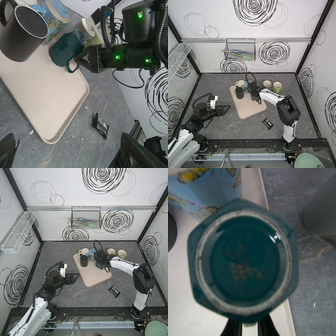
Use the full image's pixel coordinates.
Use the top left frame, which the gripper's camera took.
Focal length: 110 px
**gripper has to go left to reach the beige tray near column 39, row 93? Return a boolean.**
true

**what's the forward distance to the beige tray near column 39, row 93 from the fingertips along the gripper's axis**
183 mm

**Is the gap between the fingertips and the dark teal mug near column 66, row 48 smaller than 200 mm? Return a boolean.**
false

